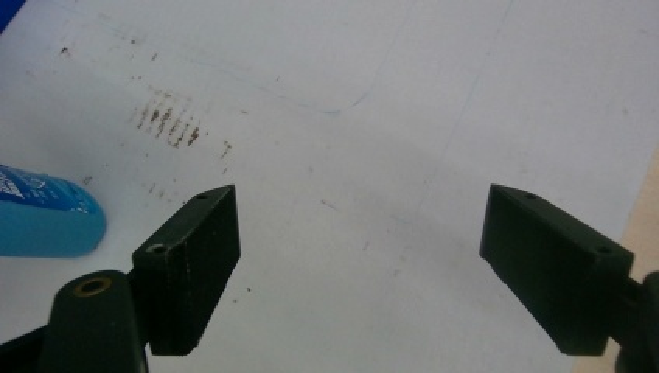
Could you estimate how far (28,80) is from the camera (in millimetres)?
330

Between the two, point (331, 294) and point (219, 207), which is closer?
point (219, 207)

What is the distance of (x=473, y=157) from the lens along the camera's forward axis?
240 millimetres

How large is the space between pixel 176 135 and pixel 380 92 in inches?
6.83

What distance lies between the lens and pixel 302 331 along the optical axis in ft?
0.762

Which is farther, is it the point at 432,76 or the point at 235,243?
the point at 432,76

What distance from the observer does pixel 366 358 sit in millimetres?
222

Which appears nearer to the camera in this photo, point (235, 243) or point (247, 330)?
point (235, 243)

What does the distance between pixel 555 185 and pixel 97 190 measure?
0.357 meters

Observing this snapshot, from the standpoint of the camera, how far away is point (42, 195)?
0.756 feet

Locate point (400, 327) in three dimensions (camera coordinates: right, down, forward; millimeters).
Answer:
(47, 93, 223)

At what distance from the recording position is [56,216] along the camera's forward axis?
0.765 ft

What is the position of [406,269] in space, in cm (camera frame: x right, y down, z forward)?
(5.3, 5.7, 23.0)

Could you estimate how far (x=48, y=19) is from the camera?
345 mm

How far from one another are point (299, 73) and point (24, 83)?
0.279 metres

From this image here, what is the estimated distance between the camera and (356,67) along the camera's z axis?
0.273 metres

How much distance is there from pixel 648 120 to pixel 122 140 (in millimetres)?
403
